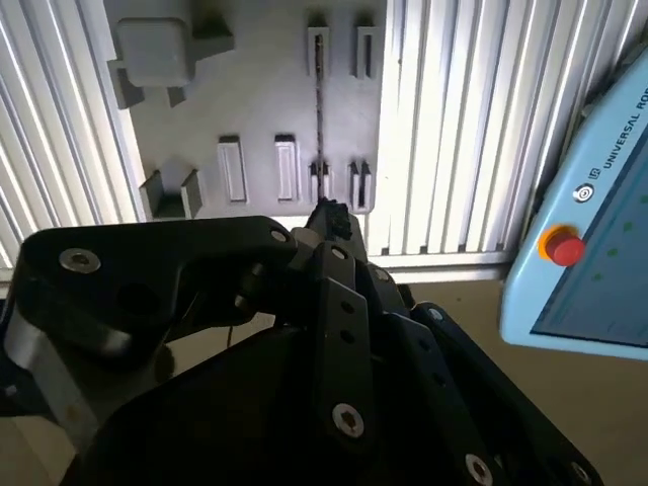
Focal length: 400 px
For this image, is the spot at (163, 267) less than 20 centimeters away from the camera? yep
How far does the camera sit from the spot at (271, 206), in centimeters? From where the picture was taken, the spot at (271, 206) is about 36.9 centimeters away.
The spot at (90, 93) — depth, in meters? The distance between the lens and the spot at (90, 93) is 0.323 meters.
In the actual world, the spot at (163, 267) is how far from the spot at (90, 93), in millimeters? The estimated distance from the spot at (90, 93) to the spot at (163, 267) is 317 millimeters.
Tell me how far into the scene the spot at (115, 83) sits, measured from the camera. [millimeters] Along the camera's viewing axis, the spot at (115, 83) is 282 millimeters out.
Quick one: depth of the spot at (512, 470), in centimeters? Along the camera's viewing axis, the spot at (512, 470) is 8.1 centimeters out.
